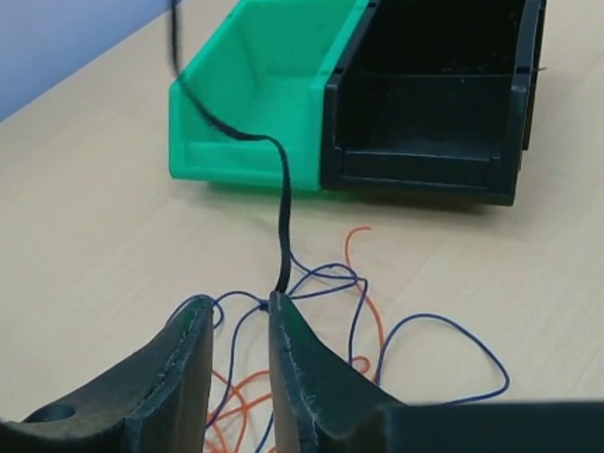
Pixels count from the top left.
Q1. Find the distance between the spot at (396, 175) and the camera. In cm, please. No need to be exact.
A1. 35 cm

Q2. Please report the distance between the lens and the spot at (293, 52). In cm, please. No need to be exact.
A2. 50 cm

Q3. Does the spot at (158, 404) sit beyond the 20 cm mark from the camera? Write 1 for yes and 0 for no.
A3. 0

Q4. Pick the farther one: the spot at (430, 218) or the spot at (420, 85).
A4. the spot at (420, 85)

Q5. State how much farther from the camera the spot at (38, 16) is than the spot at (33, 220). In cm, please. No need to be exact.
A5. 19 cm

